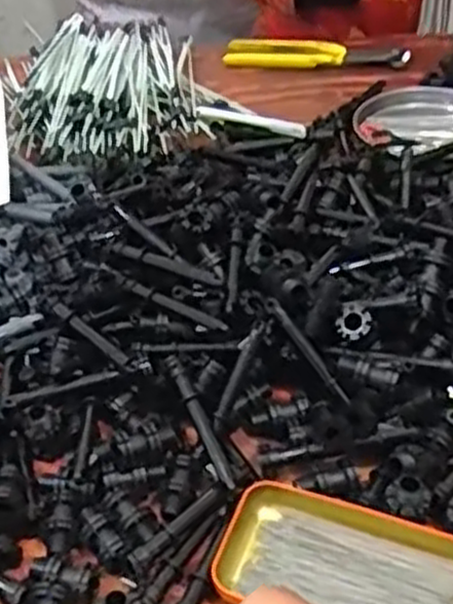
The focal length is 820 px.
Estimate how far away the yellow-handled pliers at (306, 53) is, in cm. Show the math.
Opposite edges: (223, 54), (412, 53)
Physical size across the line of sight ≈ 21.6 cm
Apparent size = √((412 - 223)² + (54 - 53)²) = 189 px
Distance = focal length · physical size / apparent size = 820 · 21.6 / 189 = 93.7 cm
